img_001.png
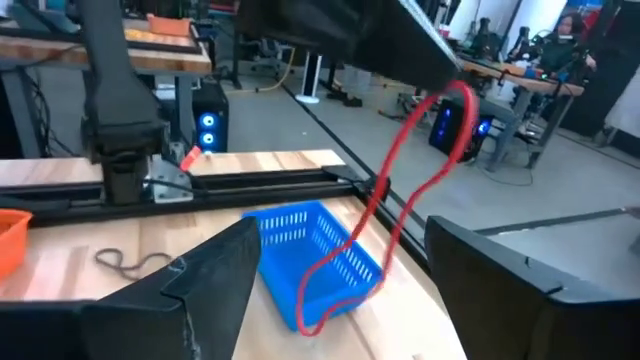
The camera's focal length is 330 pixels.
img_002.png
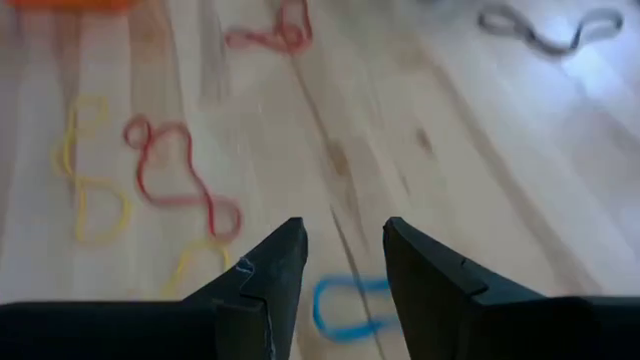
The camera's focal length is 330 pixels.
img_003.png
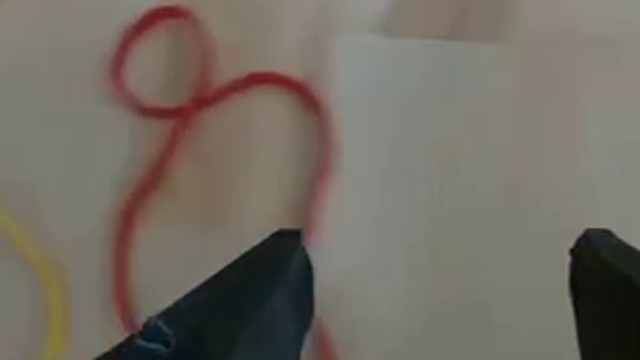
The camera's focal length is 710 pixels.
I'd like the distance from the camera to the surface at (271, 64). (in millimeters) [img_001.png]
Approximately 4627 mm.
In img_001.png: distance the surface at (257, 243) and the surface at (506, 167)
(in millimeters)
Approximately 3573 mm.
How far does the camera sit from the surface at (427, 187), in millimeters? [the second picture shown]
Approximately 230 mm.
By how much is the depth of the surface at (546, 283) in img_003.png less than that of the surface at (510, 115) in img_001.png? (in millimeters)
2686 mm.
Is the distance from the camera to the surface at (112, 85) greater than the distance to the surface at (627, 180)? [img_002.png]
Yes.
